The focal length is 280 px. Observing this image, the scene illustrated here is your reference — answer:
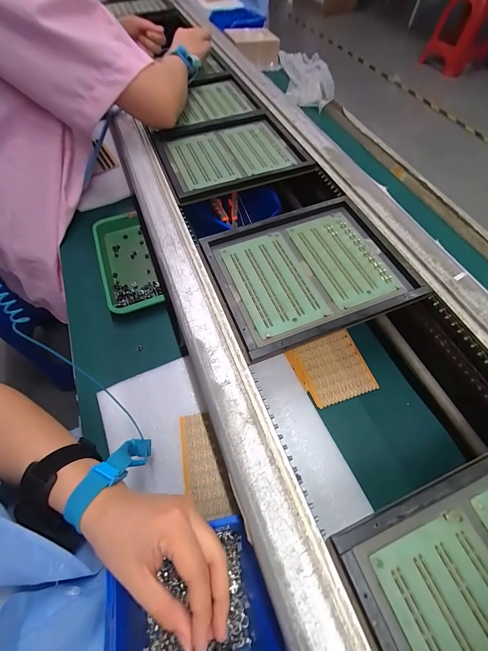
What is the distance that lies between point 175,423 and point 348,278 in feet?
0.903

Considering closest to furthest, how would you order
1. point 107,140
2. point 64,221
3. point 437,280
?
point 437,280 < point 64,221 < point 107,140

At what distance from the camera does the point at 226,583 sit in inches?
8.02

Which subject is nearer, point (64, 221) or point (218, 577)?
point (218, 577)

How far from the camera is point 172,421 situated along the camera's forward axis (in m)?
0.351

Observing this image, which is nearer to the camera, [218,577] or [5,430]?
[218,577]

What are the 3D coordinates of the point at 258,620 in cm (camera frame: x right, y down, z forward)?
(1.3, 27.1, 25.8)

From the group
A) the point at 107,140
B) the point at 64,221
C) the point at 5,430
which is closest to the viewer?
the point at 5,430

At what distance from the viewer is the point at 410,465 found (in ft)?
1.050

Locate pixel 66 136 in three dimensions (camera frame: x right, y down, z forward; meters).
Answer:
(-0.279, -0.296, 0.441)

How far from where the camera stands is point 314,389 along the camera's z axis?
0.376 metres

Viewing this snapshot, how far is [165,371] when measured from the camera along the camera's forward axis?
14.98 inches

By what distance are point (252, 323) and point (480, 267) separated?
42.3cm

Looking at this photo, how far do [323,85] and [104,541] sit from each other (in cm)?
90.9

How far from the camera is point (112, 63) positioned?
1.241 feet

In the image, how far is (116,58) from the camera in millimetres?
378

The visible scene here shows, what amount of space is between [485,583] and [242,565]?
0.198 metres

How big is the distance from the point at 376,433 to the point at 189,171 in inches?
17.68

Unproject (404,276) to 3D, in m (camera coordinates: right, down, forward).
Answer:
(0.189, -0.058, 0.332)

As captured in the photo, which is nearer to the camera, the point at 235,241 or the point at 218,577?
the point at 218,577

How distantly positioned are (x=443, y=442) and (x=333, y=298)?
21.2 centimetres

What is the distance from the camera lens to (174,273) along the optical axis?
33.0 cm

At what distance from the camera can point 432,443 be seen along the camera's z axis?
1.082ft
